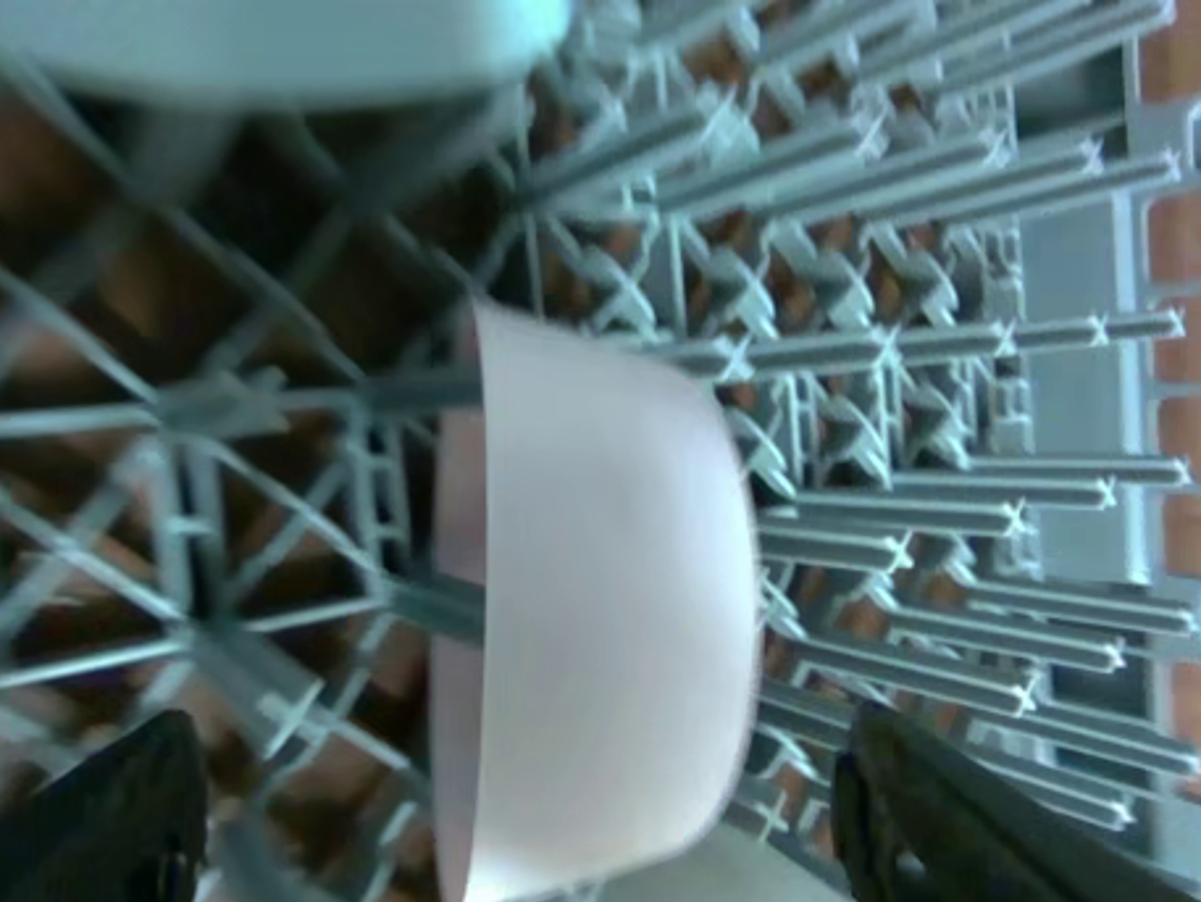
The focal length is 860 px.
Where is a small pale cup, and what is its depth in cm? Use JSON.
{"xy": [597, 608], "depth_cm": 13.1}
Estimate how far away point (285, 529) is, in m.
0.221
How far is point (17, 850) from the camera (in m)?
0.064
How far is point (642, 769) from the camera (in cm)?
13.6
